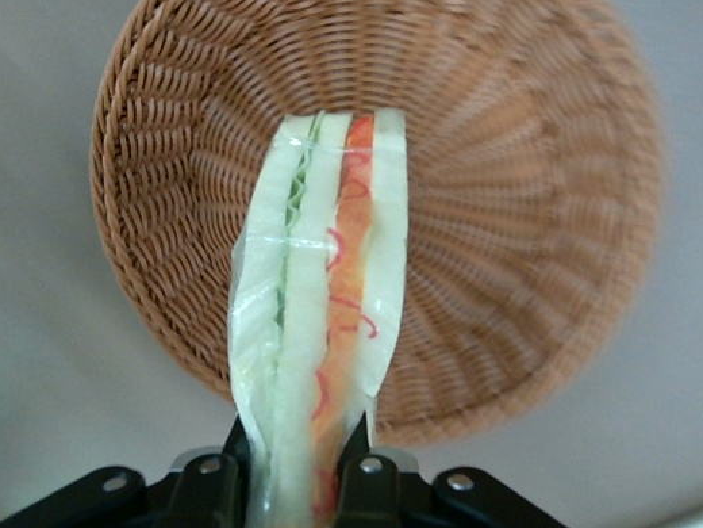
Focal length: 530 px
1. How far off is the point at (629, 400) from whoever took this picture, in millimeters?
344
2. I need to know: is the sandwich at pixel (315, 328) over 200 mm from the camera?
Nope
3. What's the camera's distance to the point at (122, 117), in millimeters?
275
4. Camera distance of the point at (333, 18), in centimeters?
27.6
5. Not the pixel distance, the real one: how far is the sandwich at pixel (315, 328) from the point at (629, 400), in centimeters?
28.8
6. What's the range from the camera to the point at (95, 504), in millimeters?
102
